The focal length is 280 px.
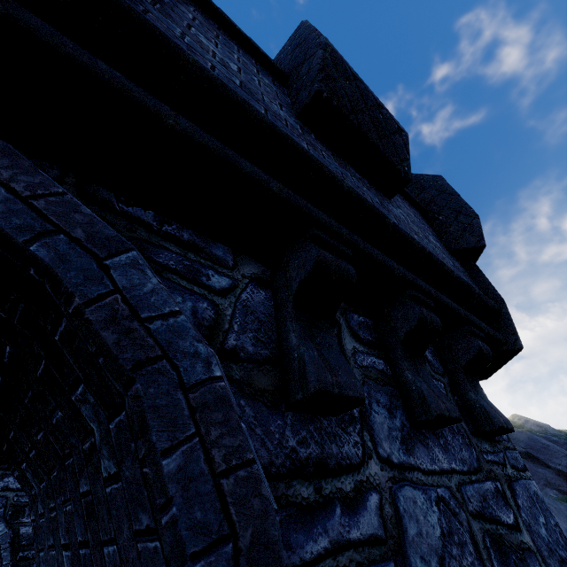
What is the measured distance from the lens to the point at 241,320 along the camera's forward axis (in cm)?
132

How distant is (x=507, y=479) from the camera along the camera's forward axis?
2.17 metres

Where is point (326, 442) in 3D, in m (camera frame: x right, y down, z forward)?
(0.19, 0.69, 1.24)

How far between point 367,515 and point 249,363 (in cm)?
78

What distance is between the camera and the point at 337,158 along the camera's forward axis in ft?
8.11

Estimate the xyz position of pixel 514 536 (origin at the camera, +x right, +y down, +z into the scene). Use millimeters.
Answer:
(1450, 1589, 1781)

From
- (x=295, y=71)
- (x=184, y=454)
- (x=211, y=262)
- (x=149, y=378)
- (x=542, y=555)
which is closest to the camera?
(x=184, y=454)

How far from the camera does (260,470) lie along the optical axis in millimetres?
906

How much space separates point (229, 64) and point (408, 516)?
2.78 meters

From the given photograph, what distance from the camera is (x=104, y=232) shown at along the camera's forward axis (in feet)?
3.32

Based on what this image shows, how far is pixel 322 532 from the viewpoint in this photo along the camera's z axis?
3.27ft

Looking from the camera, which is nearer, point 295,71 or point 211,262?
point 211,262

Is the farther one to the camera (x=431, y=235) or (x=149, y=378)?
(x=431, y=235)

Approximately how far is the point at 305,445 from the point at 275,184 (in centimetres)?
118

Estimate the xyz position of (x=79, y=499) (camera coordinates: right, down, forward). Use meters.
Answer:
(-0.83, 0.88, 1.16)

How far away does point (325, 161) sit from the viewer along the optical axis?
6.89ft

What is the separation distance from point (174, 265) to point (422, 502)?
1.67 meters

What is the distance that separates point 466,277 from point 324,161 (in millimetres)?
2529

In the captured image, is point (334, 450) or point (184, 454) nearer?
point (184, 454)

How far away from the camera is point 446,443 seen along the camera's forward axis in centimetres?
190

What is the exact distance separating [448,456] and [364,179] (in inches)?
92.2

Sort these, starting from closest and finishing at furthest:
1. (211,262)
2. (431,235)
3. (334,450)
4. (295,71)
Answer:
1. (334,450)
2. (211,262)
3. (295,71)
4. (431,235)

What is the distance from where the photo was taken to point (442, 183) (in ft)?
15.5
